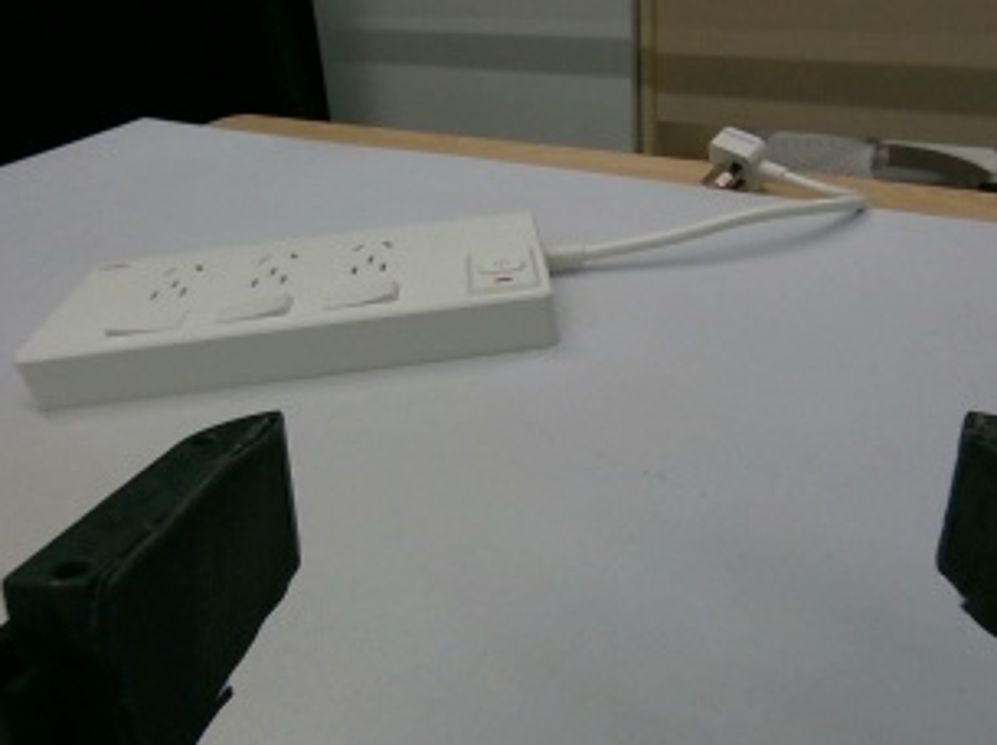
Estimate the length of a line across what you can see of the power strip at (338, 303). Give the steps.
Actual size ≈ 20.9 cm
Edges: (31, 341), (547, 278)
Size in the image = √((547 - 31)² + (341 - 278)²) = 520 px
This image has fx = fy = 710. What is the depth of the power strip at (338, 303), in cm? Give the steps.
Depth = focal length × actual size / size in the image = 710 × 20.9 / 520 = 28.5 cm
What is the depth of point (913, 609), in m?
0.179
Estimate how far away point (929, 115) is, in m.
1.255
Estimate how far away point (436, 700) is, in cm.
17.0
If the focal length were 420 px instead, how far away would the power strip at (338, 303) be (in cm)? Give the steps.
Depth = focal length × actual size / size in the image = 420 × 20.9 / 520 = 16.9 cm
